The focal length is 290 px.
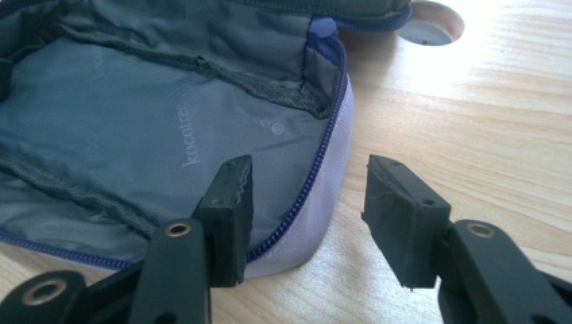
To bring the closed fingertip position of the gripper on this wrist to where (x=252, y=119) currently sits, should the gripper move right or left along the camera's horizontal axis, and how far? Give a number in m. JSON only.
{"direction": "left", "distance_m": 0.026}

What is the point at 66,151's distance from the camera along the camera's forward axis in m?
0.151

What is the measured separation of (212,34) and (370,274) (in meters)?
0.155

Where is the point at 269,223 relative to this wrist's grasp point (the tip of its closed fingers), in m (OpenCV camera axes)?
(-0.015, 0.017, 0.000)

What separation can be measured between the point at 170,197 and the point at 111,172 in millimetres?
40

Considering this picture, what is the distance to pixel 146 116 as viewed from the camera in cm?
16.0

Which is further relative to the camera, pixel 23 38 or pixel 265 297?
pixel 23 38

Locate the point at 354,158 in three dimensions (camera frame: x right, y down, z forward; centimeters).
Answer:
(3.5, -0.1, 14.8)

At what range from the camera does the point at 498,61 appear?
0.581 ft

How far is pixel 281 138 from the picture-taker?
0.150 meters

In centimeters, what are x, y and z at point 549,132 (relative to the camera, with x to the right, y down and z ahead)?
(13.6, -1.5, 15.0)

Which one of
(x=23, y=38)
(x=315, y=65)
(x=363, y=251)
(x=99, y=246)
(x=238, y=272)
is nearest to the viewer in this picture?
(x=238, y=272)

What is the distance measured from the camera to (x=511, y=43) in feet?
0.603

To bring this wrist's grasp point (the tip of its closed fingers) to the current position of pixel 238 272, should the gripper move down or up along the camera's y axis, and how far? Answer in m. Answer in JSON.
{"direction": "down", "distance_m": 0.022}

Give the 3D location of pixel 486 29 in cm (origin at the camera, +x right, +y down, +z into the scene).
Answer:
(13.3, -8.8, 19.2)

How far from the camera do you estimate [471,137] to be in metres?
0.151

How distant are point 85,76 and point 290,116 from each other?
0.128 m

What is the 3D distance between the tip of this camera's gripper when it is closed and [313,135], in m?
0.043

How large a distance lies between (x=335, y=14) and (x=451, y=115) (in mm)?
82

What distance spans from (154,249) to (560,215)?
163 mm

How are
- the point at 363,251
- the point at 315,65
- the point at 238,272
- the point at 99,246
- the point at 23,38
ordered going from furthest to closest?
the point at 23,38 > the point at 315,65 > the point at 363,251 > the point at 99,246 > the point at 238,272

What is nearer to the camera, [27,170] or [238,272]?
[238,272]

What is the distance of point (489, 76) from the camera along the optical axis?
0.562 feet

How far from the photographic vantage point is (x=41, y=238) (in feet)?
0.356

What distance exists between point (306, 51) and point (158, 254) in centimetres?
12.8

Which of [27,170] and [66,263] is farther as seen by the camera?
[27,170]

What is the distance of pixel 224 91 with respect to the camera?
0.166 meters
